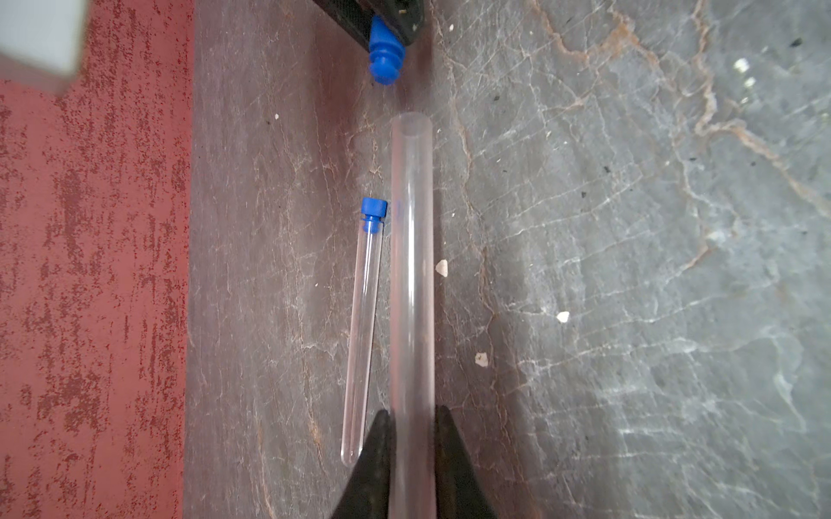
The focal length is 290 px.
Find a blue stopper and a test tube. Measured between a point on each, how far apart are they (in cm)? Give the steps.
Blue stopper: at (385, 46), depth ≈ 11.9 cm
Test tube: at (373, 208), depth ≈ 18.2 cm
Gap across the image ≈ 5.4 cm
Depth gap = 18.2 − 11.9 = 6.3 cm
Distance = √(gap across the image² + depth gap²) = √(5.4² + 6.3²) = 8.3 cm
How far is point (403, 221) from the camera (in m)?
0.101
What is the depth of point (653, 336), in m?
0.104
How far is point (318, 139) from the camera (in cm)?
24.3
